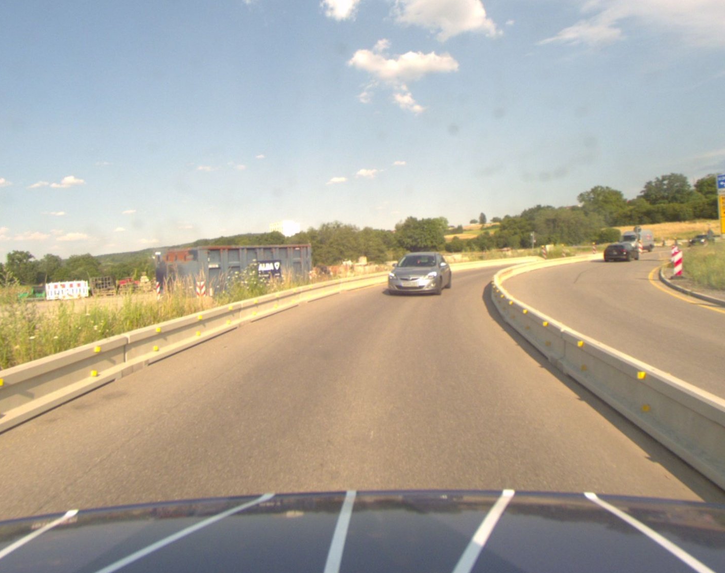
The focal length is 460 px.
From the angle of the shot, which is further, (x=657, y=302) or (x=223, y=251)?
(x=223, y=251)

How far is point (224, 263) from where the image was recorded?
17.0m

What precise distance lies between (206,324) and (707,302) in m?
13.3

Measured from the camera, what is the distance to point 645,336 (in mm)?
8725

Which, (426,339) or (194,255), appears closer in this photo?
(426,339)

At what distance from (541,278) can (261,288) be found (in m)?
16.0

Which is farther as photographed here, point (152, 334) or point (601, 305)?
point (601, 305)

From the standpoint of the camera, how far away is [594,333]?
8.94 meters

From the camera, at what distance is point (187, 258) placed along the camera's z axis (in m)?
16.4

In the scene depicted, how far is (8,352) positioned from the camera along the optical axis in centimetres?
497

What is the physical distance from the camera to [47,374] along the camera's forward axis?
4594mm

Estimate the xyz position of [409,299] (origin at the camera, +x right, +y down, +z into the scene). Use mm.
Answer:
(1498, 401, 15266)

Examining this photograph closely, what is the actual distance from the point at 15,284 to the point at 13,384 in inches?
1250

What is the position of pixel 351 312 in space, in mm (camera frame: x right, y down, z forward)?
(-327, 696, 12549)

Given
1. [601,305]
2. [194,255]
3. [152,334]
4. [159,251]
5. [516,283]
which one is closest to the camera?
[152,334]

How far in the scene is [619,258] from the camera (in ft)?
116

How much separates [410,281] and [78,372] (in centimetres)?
1225

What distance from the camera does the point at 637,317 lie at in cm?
1089

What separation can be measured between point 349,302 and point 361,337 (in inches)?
246

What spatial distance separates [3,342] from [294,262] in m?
15.4

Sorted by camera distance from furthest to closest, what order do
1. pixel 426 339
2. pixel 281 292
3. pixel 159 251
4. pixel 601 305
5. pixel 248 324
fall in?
pixel 159 251, pixel 601 305, pixel 281 292, pixel 248 324, pixel 426 339

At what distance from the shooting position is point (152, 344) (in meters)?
6.53

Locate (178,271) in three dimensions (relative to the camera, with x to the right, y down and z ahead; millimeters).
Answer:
(-6598, -531, 16442)
